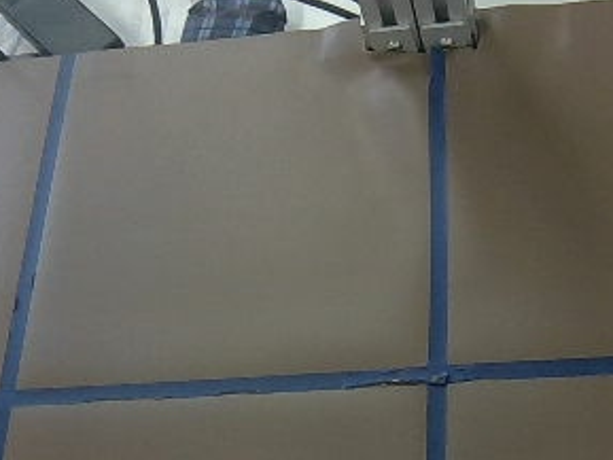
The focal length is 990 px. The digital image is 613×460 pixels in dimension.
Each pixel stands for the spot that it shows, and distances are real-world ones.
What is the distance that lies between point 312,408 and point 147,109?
0.764 ft

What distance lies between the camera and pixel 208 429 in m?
0.528

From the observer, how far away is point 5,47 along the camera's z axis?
771 mm

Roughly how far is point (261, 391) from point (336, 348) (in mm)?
46

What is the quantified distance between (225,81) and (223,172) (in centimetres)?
6.7

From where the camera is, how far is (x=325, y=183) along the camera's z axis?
582mm

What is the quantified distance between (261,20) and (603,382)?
370 millimetres

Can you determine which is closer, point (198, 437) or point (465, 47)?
point (198, 437)

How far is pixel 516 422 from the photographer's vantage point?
19.04 inches

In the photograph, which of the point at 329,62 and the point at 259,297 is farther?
the point at 329,62

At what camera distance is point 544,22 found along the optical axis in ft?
1.959

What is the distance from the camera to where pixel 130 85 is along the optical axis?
656 mm

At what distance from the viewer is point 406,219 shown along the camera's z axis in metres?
0.557

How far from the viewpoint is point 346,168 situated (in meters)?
0.584

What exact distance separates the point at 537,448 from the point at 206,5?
1.394 feet

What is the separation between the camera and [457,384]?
0.502 m

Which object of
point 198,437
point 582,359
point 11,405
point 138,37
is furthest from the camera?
point 138,37

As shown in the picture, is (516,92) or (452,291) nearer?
(452,291)

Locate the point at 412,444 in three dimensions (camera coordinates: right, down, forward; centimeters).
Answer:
(5.3, 10.9, 49.3)

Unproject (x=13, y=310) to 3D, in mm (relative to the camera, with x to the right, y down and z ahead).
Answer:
(-168, 48, 596)

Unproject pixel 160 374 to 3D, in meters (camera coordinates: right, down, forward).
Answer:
(-0.080, 0.080, 0.551)

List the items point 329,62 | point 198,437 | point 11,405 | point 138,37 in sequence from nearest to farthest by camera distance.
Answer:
1. point 198,437
2. point 11,405
3. point 329,62
4. point 138,37

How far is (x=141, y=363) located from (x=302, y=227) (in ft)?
0.385
